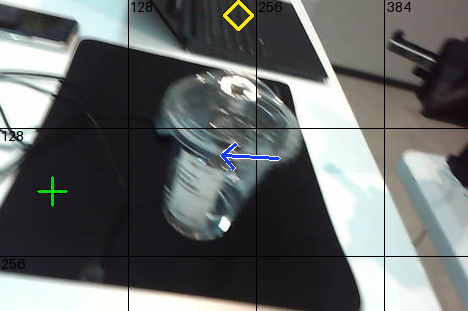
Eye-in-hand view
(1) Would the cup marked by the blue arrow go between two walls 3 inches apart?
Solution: No
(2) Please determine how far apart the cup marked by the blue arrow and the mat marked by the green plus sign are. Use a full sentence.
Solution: The distance separating the cup marked by the blue arrow and the mat marked by the green plus sign is roughly 5.9 inches.
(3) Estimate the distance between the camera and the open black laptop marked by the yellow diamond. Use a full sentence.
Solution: In this image, the depth of the open black laptop marked by the yellow diamond is roughly 25.9 inches.
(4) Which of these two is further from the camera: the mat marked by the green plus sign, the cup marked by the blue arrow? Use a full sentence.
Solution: Of the mat marked by the green plus sign and the cup marked by the blue arrow, the one farther from the camera is the mat.
